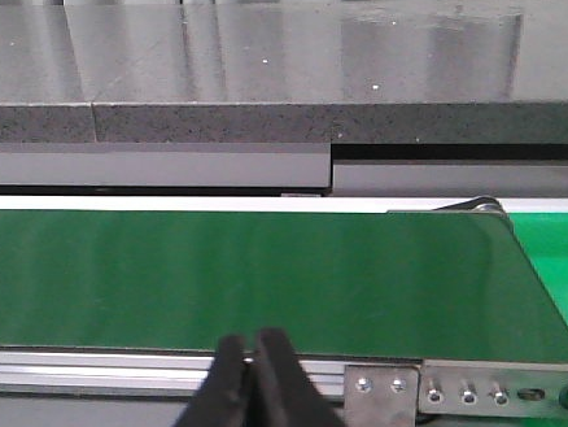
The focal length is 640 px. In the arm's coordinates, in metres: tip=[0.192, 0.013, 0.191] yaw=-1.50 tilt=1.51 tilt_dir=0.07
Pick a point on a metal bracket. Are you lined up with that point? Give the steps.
Metal bracket: at (378, 393)
Where the gripper would land, going straight down: below the image
Offset right in the image ≈ 0.055 m
Offset up in the image ≈ 0.141 m
Image right, in the arm's axes = (cos(yaw), sin(yaw)) = (cos(-1.50), sin(-1.50)) = (0.071, -0.997)
Image up, in the arm's axes = (-sin(yaw), cos(yaw)) = (0.997, 0.071)
Move = offset right × image right + offset up × image up = 0.055 × (0.071, -0.997) + 0.141 × (0.997, 0.071) = (0.144, -0.045) m
Target = tip + move = (0.192, 0.013) + (0.144, -0.045) = (0.336, -0.032) m
Length of the move = √(0.144² + (-0.045)²) = 0.151 m
Lined up (within 0.02 m)? 0.151 ≥ 0.02, so no
